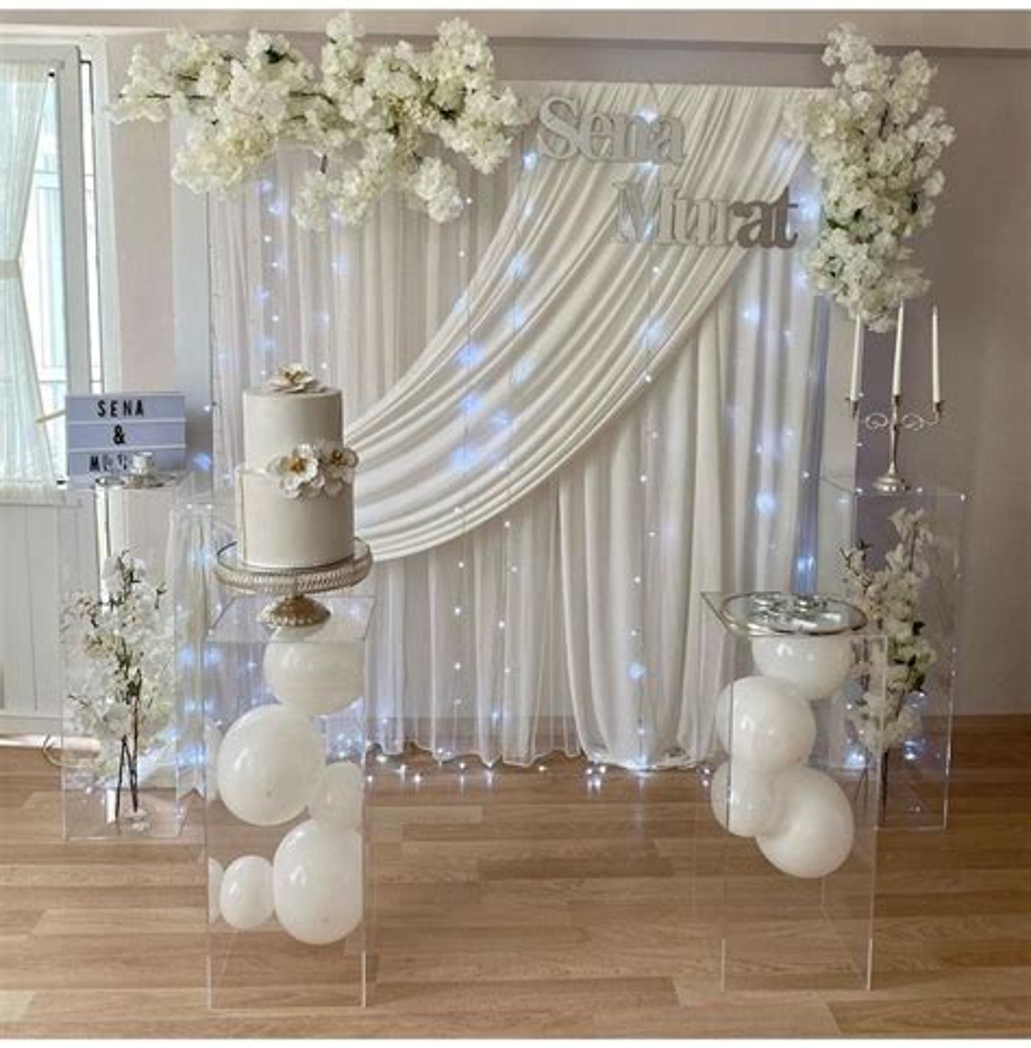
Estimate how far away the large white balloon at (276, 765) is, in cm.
289.6
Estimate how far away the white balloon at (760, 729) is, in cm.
302.5
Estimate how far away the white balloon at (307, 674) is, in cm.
292.6
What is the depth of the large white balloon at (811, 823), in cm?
308.8
